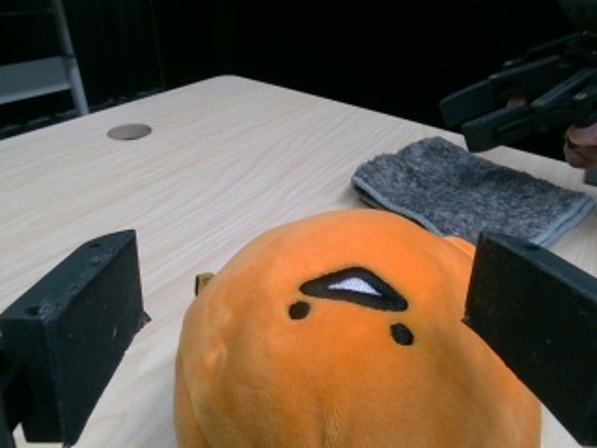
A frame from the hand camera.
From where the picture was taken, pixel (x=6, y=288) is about 243 mm away.
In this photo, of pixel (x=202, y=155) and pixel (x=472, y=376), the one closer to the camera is pixel (x=472, y=376).
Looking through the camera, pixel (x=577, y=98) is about 262 mm away.
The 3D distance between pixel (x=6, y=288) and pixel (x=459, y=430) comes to 269 mm.
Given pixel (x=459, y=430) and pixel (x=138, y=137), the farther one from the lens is pixel (x=138, y=137).
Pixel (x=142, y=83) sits 2262 mm from the camera.
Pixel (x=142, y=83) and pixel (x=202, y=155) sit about 2150 mm from each other.
